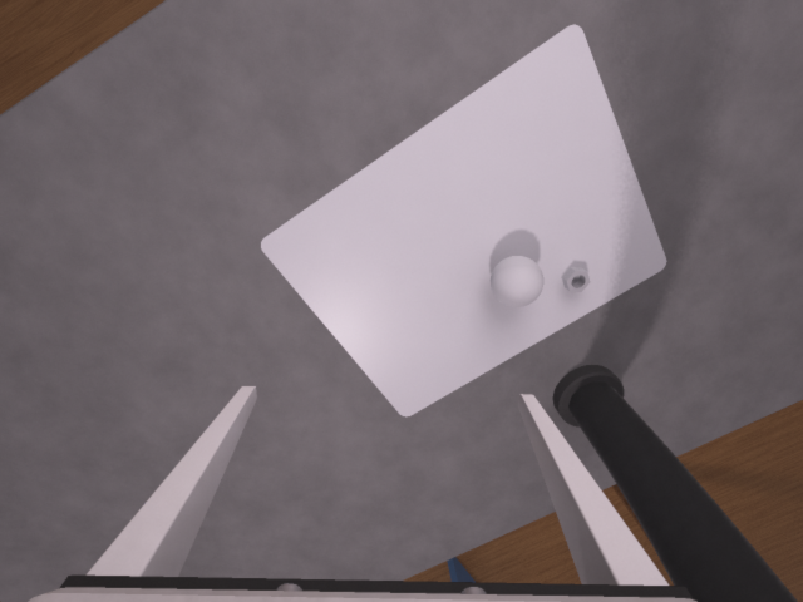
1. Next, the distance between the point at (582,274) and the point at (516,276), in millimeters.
102 mm
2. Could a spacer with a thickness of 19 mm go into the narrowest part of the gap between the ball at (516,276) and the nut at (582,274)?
yes
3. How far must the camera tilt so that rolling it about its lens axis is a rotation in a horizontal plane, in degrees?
24°
